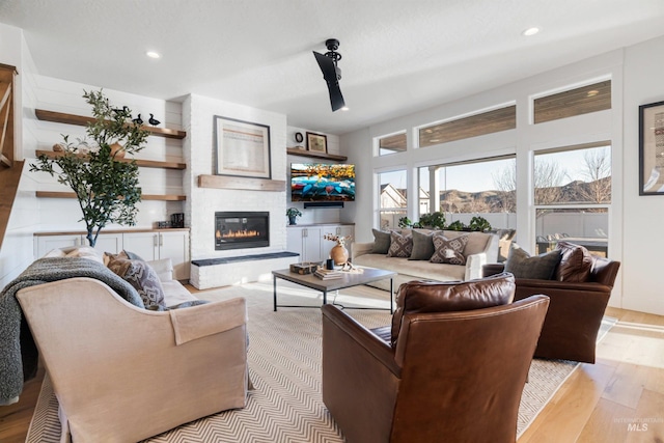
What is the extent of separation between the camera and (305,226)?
6375mm

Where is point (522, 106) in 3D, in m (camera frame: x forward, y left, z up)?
(4.39, -2.59, 1.57)

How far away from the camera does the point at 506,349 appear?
1.21m

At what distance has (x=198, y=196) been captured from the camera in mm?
4938

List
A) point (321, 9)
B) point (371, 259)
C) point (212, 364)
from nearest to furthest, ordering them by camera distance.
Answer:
point (212, 364) < point (321, 9) < point (371, 259)

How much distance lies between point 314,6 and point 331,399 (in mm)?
2952

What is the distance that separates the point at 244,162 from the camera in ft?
17.6

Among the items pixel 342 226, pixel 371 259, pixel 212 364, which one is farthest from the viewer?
pixel 342 226

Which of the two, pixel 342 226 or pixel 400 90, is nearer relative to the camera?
pixel 400 90

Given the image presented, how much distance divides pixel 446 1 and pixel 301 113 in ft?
11.3

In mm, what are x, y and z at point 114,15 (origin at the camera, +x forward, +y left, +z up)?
(2842, 1910, 1815)

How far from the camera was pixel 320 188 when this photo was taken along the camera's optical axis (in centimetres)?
650

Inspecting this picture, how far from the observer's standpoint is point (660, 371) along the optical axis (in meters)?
2.21

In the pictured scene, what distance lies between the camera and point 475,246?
161 inches

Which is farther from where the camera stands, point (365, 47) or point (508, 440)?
point (365, 47)

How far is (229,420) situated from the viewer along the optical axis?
1739mm

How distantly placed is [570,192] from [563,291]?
8.25ft

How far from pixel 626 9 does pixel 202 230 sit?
544 cm

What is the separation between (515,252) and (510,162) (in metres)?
2.68

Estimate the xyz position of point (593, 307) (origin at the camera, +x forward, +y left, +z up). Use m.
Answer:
(2.13, -1.72, -0.57)

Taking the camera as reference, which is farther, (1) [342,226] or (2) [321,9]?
(1) [342,226]

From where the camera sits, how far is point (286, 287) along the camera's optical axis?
4.64 meters

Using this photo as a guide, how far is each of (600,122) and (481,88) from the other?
1.53 meters
